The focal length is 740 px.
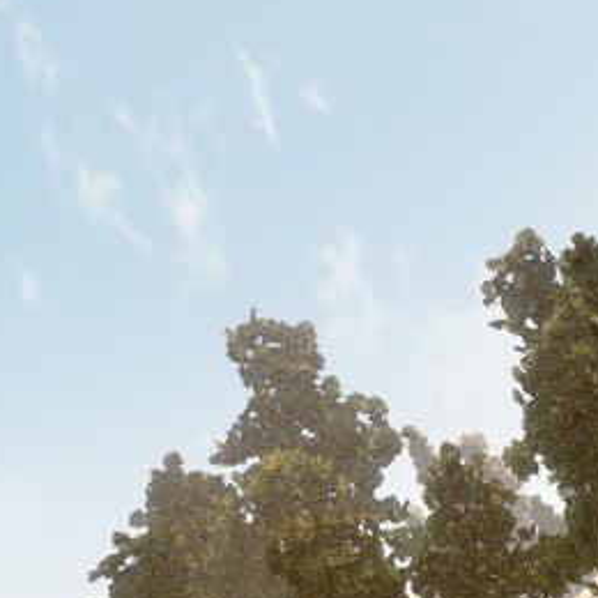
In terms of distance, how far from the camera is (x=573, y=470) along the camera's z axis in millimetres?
41866

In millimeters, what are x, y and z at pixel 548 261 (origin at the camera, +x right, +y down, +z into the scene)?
(21014, -3067, 59014)

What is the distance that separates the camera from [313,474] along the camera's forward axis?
61264 mm

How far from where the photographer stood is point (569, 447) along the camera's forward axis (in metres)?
45.3

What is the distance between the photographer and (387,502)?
68.5 metres

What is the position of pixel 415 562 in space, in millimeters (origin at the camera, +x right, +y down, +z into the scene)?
(7593, 17109, 46115)

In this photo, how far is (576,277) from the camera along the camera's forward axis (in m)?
47.4

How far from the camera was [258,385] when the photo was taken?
248 ft

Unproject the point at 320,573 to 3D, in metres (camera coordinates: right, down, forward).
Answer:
(1.60, 17.14, 45.49)

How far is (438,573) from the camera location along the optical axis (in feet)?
155

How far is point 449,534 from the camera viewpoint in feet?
155

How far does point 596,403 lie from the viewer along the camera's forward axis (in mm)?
45033
